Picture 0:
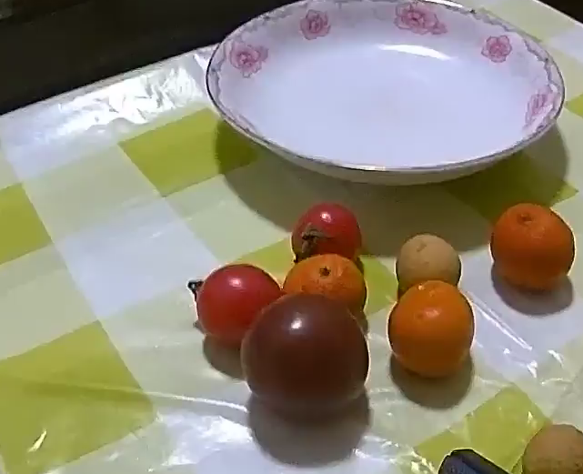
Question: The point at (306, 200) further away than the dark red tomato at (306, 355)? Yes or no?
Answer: Yes.

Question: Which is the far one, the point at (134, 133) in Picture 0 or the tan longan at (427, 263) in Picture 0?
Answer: The point at (134, 133) in Picture 0.

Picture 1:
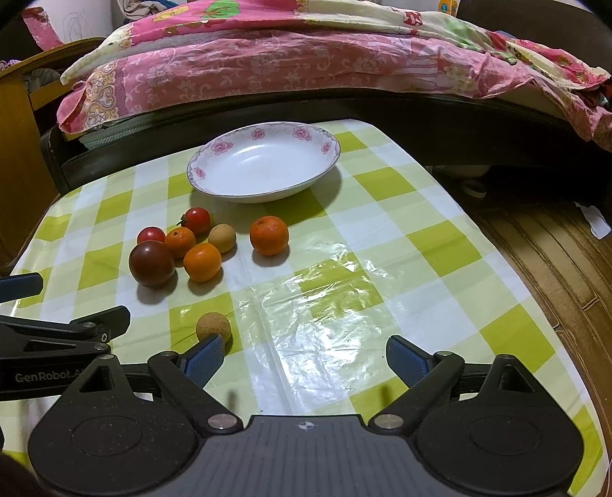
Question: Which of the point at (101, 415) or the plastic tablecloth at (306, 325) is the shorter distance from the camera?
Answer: The point at (101, 415).

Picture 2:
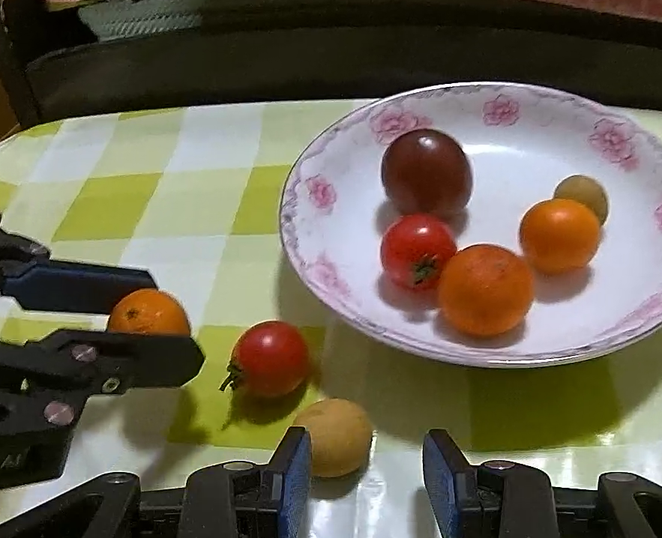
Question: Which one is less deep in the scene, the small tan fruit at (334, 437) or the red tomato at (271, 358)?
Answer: The small tan fruit.

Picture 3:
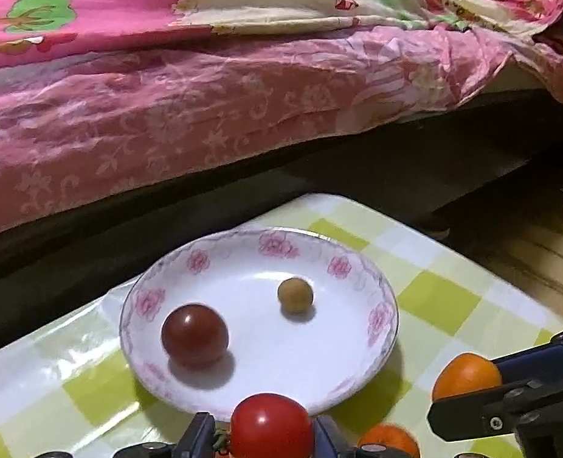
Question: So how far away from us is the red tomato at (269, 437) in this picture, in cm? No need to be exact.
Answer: Approx. 13 cm.

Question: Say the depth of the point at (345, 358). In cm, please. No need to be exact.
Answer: Approx. 28 cm.

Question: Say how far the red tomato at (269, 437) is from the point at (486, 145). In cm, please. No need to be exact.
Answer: Approx. 73 cm.

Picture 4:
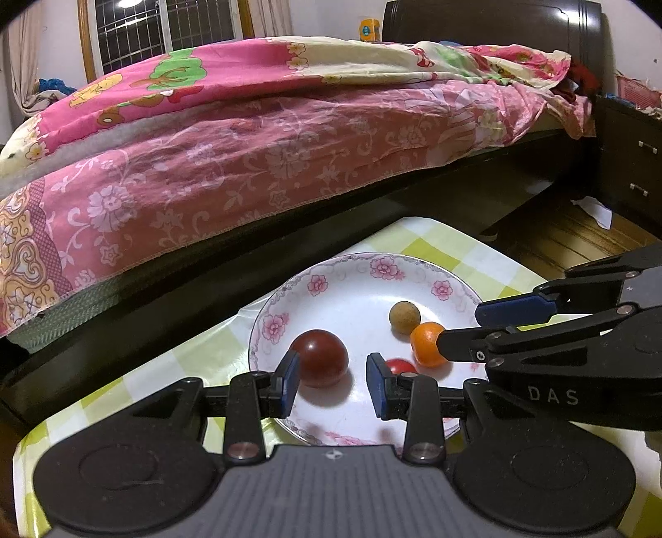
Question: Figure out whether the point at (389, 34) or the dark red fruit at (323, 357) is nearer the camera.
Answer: The dark red fruit at (323, 357).

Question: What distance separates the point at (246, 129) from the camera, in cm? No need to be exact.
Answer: Approx. 25 cm.

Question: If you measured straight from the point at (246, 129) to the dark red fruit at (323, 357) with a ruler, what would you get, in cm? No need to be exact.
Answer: Approx. 21 cm.

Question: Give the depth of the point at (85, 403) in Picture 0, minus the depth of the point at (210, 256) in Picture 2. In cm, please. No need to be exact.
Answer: -4 cm.

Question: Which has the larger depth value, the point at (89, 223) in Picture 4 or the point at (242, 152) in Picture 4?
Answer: The point at (242, 152) in Picture 4.

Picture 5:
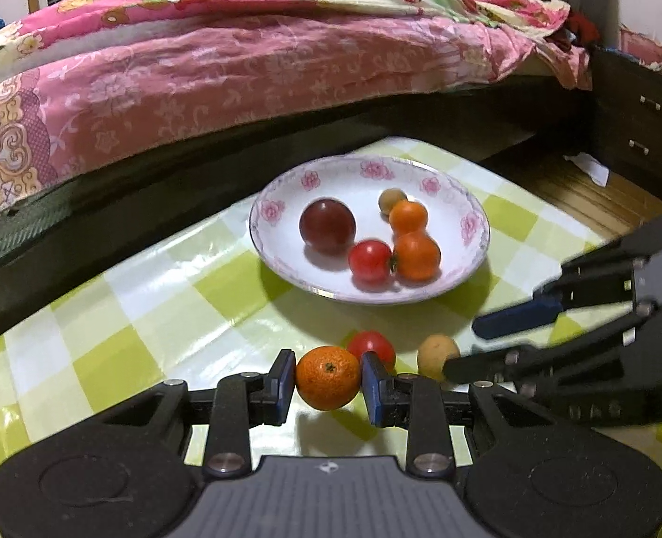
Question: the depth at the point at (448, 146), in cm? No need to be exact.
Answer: Approx. 52 cm.

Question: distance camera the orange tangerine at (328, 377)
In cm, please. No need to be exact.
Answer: Approx. 14 cm.

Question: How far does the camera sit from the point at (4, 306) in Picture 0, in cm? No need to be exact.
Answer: Approx. 26 cm.

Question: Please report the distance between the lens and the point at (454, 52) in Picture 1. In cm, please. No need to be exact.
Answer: Approx. 37 cm.

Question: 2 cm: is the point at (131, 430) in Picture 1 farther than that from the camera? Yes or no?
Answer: Yes.

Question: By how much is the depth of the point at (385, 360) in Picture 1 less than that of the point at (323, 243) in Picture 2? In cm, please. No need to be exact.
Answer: 5 cm.

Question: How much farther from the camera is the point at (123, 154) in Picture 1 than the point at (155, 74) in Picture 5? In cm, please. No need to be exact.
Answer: 13 cm.

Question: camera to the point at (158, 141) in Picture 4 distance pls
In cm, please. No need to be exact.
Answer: Approx. 21 cm.

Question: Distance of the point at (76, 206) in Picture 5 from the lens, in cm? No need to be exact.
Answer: Approx. 24 cm.

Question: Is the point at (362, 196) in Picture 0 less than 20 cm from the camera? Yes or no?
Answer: No.

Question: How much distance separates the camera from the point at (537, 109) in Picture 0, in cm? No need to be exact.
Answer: Approx. 32 cm.

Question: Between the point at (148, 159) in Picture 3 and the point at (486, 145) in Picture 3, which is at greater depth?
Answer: The point at (486, 145) in Picture 3.

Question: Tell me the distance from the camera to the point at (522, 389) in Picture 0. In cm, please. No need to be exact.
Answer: Approx. 23 cm.

